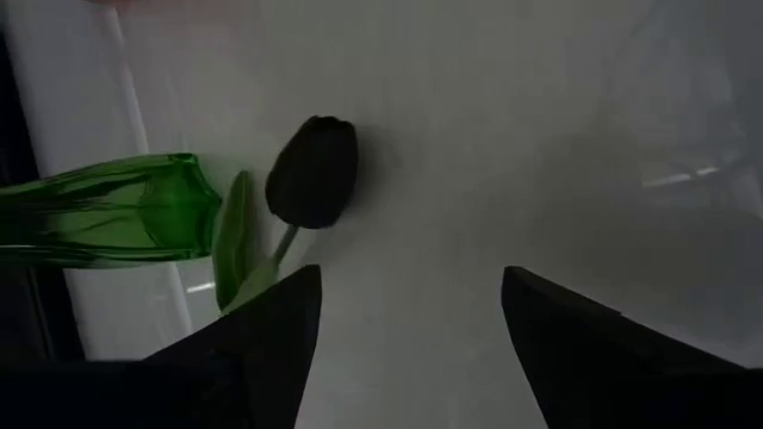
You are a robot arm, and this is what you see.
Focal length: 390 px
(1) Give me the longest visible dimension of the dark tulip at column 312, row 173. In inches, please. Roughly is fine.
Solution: approx. 2 in
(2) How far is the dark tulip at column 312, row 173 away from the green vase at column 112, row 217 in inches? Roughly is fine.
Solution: approx. 4 in
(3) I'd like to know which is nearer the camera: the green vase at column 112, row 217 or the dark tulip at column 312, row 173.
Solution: the dark tulip
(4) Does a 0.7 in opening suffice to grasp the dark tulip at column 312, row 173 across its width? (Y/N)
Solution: N
